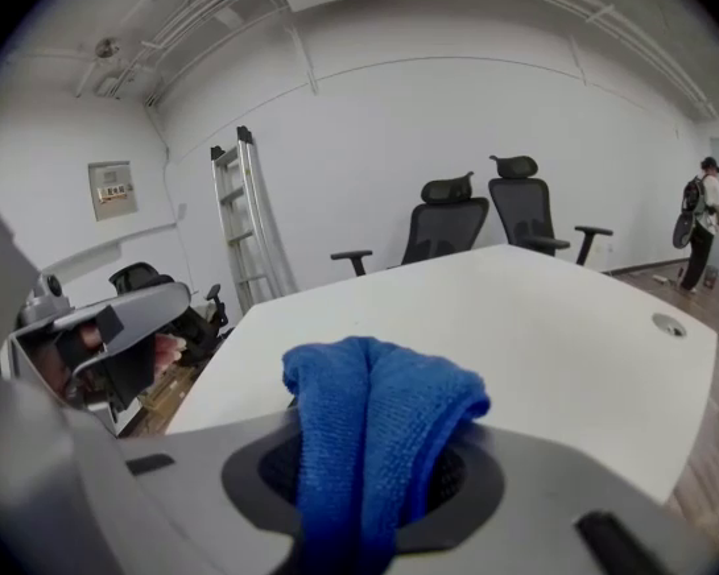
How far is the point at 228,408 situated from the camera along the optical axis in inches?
8.11

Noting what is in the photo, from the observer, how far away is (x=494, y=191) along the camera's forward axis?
927 millimetres

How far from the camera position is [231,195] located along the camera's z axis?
1489 mm

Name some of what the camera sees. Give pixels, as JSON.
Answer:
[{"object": "bunched blue cloth", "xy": [375, 412]}]

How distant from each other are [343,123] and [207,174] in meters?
1.375

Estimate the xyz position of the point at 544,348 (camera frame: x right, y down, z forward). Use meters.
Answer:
(0.222, 0.071, 0.174)

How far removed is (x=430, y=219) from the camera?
1.131 m

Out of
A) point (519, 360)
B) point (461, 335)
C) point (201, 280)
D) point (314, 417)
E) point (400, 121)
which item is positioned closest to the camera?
point (314, 417)

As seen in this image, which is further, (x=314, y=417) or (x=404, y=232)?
(x=404, y=232)

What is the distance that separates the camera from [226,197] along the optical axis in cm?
147.4

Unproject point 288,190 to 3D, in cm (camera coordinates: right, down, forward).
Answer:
(-63.4, -86.4, 162.6)

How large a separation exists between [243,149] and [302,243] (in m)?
0.969

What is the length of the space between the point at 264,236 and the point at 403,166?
4.127ft

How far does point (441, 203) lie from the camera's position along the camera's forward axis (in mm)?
1081

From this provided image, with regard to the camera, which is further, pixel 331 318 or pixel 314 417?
pixel 331 318

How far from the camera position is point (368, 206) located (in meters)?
1.608

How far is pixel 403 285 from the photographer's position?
1.401 feet

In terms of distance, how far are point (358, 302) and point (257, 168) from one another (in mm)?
1816
